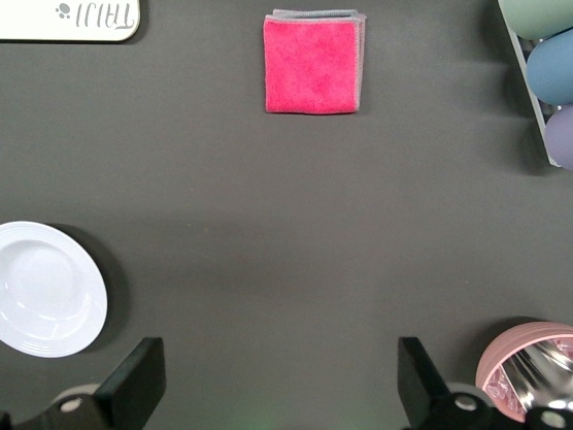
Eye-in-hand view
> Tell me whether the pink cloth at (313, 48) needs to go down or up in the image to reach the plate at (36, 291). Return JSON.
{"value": "down"}
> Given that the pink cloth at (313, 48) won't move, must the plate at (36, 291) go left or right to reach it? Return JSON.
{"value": "right"}
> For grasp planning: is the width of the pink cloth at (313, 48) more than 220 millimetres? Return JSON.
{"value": false}
